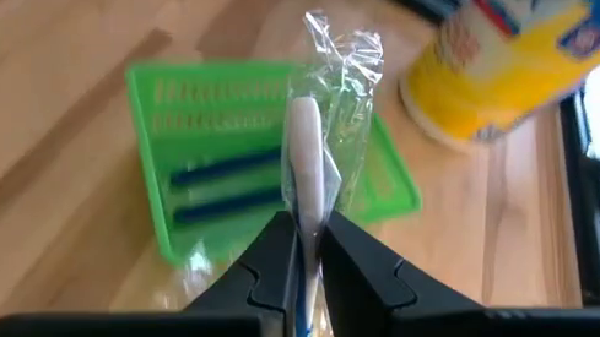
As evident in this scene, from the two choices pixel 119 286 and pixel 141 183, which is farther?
pixel 141 183

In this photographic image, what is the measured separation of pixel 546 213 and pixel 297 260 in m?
0.37

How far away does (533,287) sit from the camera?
1.071 ft

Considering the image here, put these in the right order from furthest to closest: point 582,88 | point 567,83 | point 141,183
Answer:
point 582,88 → point 567,83 → point 141,183

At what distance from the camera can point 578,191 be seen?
0.41 metres

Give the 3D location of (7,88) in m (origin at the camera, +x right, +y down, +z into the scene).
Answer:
(-0.177, -0.048, 0.226)

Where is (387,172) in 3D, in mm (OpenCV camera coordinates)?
(53, 2, 250)

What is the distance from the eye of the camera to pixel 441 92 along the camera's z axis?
0.33 metres

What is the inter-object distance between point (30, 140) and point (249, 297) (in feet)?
0.72

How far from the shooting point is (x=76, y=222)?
208 millimetres

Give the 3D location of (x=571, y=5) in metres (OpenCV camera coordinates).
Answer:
(0.164, -0.099, 0.248)

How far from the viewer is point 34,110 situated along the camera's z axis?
227mm

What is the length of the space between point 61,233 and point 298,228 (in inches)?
6.47

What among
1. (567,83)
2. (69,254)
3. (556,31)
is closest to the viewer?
(69,254)

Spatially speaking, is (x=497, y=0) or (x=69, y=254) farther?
(x=497, y=0)

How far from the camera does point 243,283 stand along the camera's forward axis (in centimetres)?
6.6

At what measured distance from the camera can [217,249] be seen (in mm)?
230

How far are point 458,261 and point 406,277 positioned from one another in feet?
0.86

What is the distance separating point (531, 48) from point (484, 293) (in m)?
0.18

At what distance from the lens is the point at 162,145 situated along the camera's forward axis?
0.24 meters

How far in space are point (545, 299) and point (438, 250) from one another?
0.328 feet

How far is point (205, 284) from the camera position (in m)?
0.22

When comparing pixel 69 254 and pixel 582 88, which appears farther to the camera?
pixel 582 88
